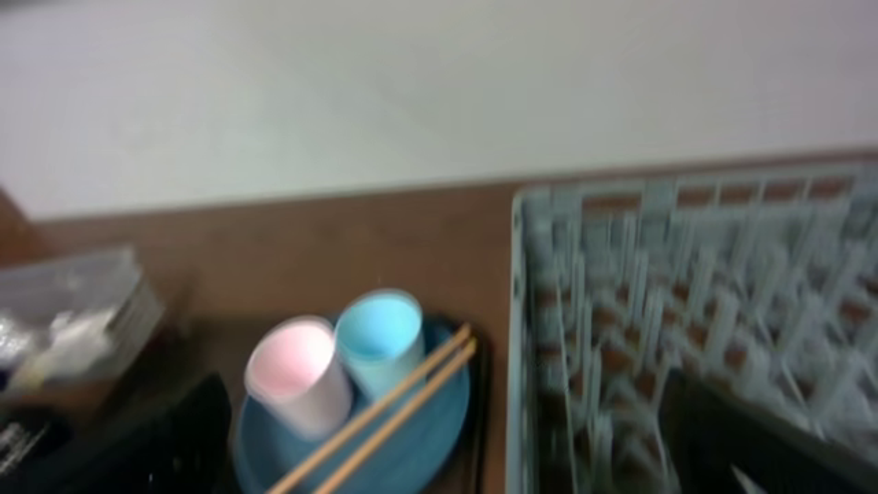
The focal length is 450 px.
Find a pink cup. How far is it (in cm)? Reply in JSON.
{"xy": [306, 358], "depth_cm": 41.0}
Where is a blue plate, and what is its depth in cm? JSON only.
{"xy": [401, 468], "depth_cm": 36.4}
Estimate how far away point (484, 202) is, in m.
0.657
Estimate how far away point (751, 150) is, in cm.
60.7
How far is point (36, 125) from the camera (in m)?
0.774
